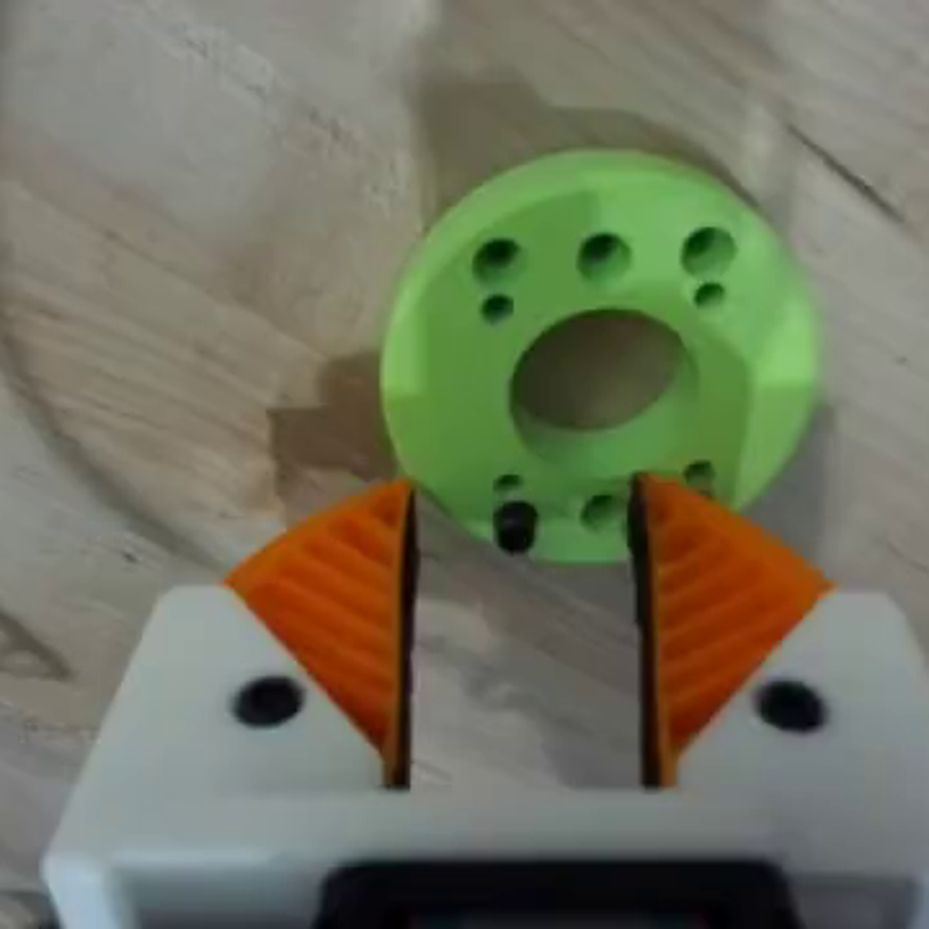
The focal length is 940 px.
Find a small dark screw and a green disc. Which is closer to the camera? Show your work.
Small dark screw: pixel (512, 517), depth: about 19.7 cm
Green disc: pixel (599, 230), depth: about 16.9 cm
Depths: 16.9 < 19.7
Closer: green disc
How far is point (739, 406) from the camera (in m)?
0.19
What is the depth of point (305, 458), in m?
0.21
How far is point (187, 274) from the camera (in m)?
0.19
